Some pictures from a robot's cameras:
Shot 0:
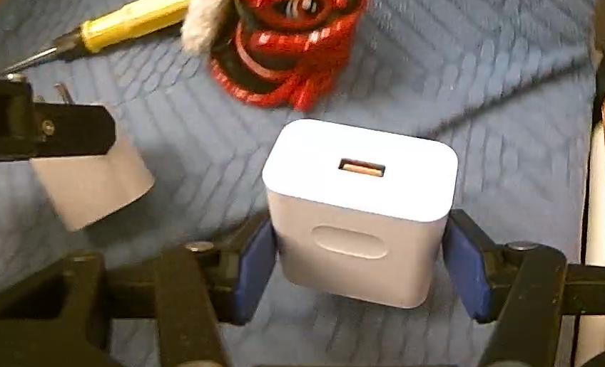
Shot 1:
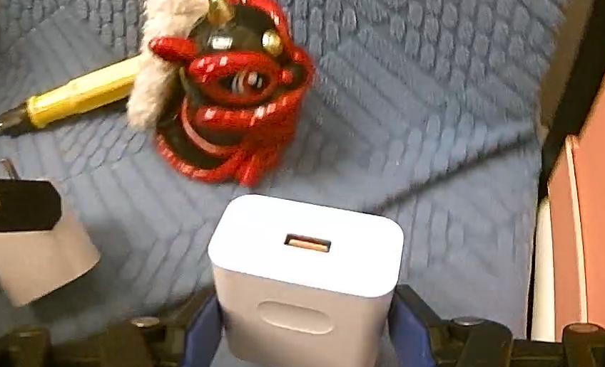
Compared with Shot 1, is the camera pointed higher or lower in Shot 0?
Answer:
lower
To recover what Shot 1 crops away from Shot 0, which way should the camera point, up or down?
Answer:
down
